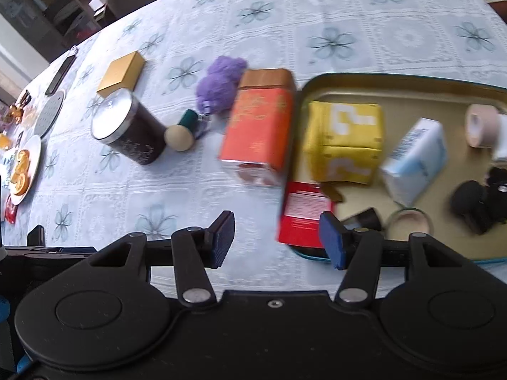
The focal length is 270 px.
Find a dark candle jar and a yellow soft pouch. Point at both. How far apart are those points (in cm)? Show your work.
Dark candle jar: at (122, 123), depth ≈ 28.6 cm
Yellow soft pouch: at (343, 137), depth ≈ 22.5 cm
Offset in the image plane ≈ 24.7 cm
Depth offset = 28.6 - 22.5 = 6.1 cm
Total distance = √(offset in the image plane² + depth offset²) = √(24.7² + 6.1²) = 25.4 cm
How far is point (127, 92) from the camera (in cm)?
30.7
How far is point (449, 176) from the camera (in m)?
0.25
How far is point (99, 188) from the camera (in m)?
0.38
